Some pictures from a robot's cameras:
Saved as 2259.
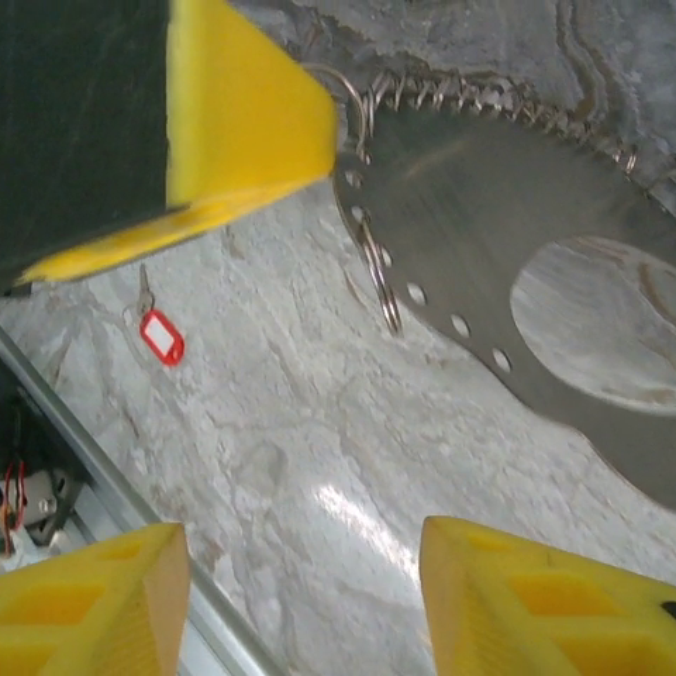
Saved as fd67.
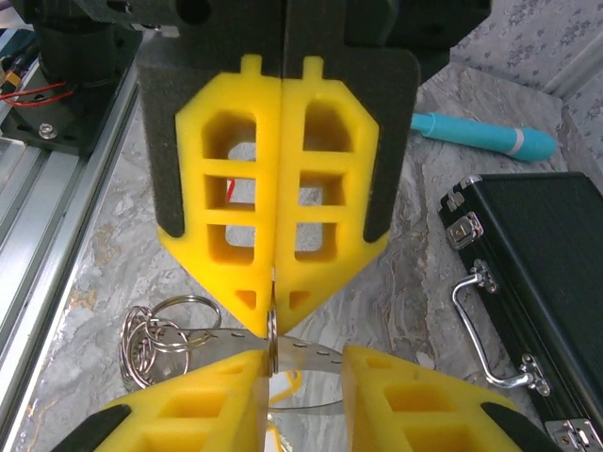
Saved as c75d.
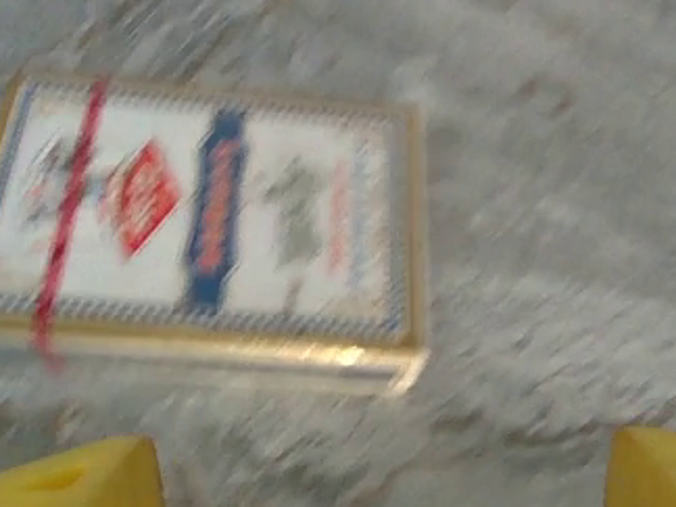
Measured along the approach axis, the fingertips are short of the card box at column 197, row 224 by 70 millimeters.
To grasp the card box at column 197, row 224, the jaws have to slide left.
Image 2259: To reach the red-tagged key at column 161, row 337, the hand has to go left.
